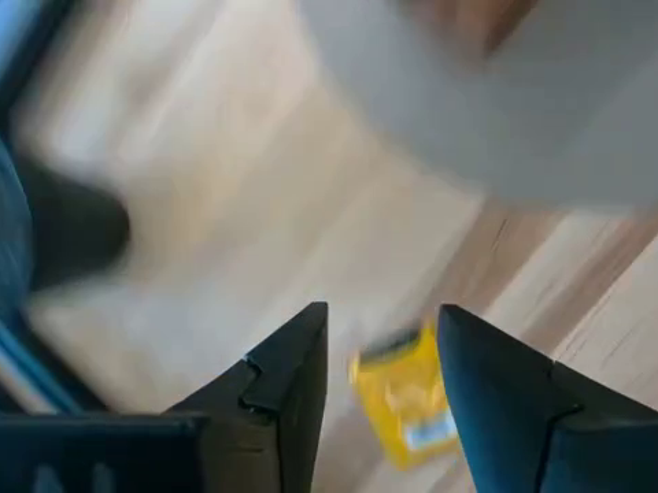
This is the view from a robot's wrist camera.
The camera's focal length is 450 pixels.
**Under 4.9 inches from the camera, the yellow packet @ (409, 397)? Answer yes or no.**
no

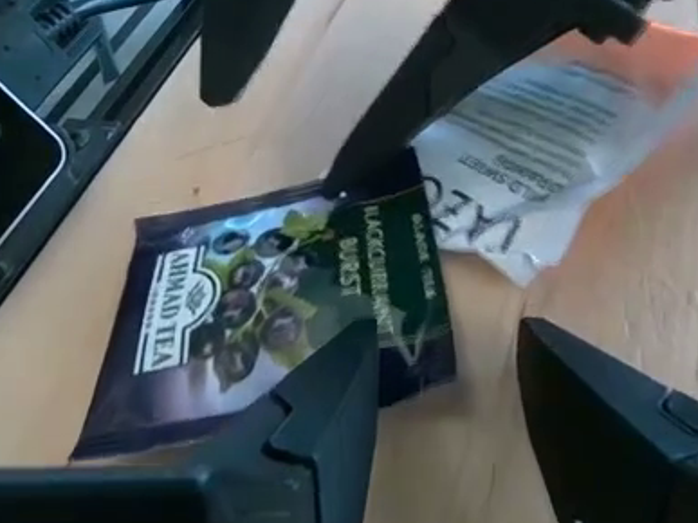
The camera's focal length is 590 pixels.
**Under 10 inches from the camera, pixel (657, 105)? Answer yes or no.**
yes

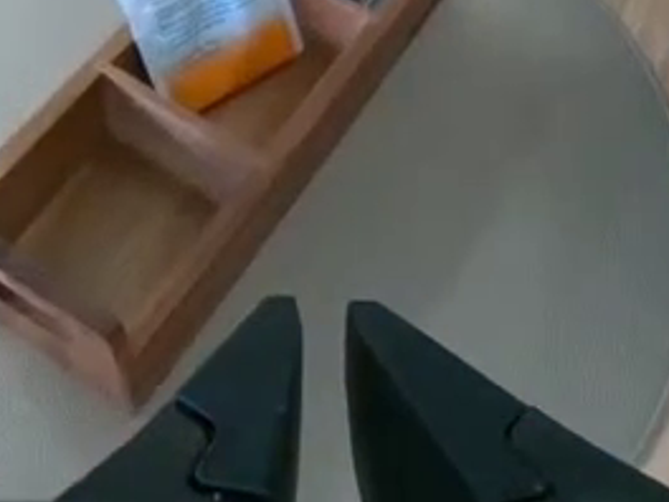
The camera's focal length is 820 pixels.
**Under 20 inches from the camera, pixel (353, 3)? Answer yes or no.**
yes

